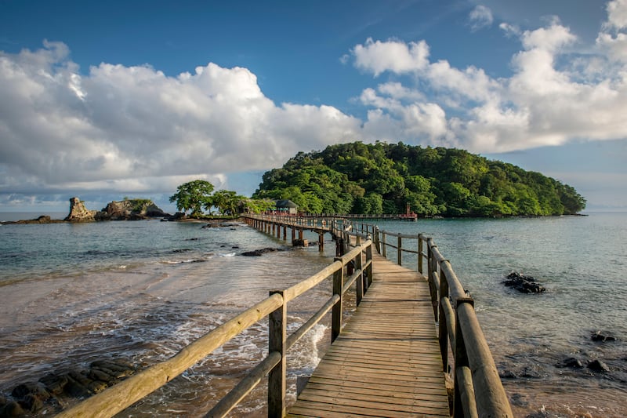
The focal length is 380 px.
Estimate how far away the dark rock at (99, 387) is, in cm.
553.1
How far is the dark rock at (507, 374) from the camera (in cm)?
644.5
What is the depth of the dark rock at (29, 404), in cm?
508.6
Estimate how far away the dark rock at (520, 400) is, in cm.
559.0
